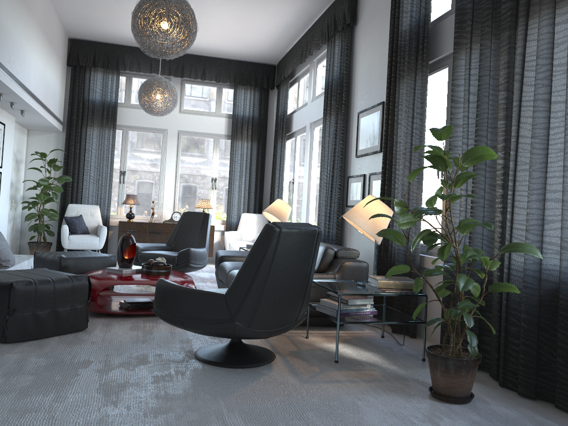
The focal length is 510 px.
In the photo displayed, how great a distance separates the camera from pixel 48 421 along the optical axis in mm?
2045

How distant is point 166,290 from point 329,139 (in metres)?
3.37

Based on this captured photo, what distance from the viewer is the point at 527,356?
2607mm

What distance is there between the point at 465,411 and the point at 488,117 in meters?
1.67

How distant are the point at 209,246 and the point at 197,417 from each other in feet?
18.8

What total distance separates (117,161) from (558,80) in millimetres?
6697

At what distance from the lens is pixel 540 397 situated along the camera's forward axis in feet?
8.48

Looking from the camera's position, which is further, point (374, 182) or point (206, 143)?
point (206, 143)

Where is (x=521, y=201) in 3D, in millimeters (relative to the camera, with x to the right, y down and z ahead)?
(1258, -60, 2710)

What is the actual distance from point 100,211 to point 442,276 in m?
5.72

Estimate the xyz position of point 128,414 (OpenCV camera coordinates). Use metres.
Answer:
(-0.64, 0.83, 2.15)

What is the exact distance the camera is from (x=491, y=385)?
279 cm

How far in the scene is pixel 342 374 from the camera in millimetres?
2835

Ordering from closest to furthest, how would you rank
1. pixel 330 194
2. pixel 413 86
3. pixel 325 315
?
pixel 325 315
pixel 413 86
pixel 330 194

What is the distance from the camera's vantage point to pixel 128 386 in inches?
97.1

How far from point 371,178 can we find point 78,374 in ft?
10.2

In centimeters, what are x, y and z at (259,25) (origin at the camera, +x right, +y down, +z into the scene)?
(-32, -247, 666)

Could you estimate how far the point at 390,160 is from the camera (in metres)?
4.24

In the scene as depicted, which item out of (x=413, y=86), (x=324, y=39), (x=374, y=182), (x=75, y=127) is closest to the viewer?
(x=413, y=86)

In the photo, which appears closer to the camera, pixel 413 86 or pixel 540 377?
pixel 540 377

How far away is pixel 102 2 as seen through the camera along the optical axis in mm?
6194

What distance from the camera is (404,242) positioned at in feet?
8.90

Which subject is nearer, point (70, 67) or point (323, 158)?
point (323, 158)
